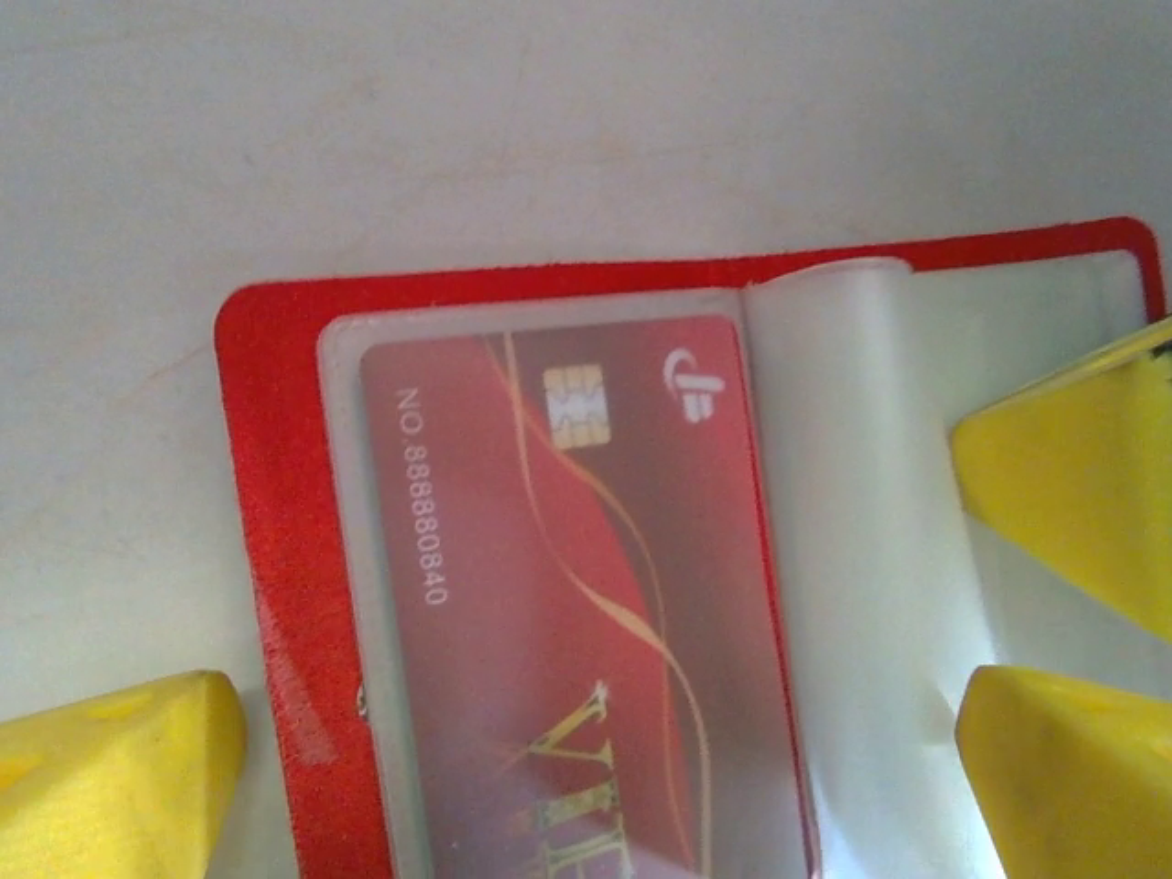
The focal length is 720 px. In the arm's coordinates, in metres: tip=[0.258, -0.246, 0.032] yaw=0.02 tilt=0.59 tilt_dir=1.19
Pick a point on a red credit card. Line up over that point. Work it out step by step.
Red credit card: pixel (588, 623)
Where the gripper would land: (594, 701)
Gap right in the picture ≈ -0.001 m
Gap up in the picture ≈ 0.011 m
Picture right, in the arm's axes = (cos(yaw), sin(yaw)) = (cos(0.02), sin(0.02)) = (1.000, 0.020)
Picture up, in the arm's axes = (-sin(yaw), cos(yaw)) = (-0.020, 1.000)
Move = gap right × picture right + gap up × picture up = -0.001 × (1.000, 0.020) + 0.011 × (-0.020, 1.000) = (-0.001, 0.011) m
Target = tip + move = (0.258, -0.246) + (-0.001, 0.011) = (0.257, -0.235) m
Length of the move = √((-0.001)² + 0.011²) = 0.011 m
Lined up to begin with (within 0.02 m)? 0.011 < 0.02, so yes
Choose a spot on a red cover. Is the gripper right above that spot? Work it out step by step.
Red cover: pixel (270, 325)
Where the gripper would land: (594, 701)
Gap right in the picture ≈ -0.042 m
Gap up in the picture ≈ 0.051 m
Picture right, in the arm's axes = (cos(yaw), sin(yaw)) = (cos(0.02), sin(0.02)) = (1.000, 0.020)
Picture up, in the arm's axes = (-sin(yaw), cos(yaw)) = (-0.020, 1.000)
Move = gap right × picture right + gap up × picture up = -0.042 × (1.000, 0.020) + 0.051 × (-0.020, 1.000) = (-0.043, 0.050) m
Target = tip + move = (0.258, -0.246) + (-0.043, 0.050) = (0.215, -0.196) m
Length of the move = √((-0.043)² + 0.050²) = 0.066 m
Lined up (within 0.02 m)? 0.066 ≥ 0.02, so no
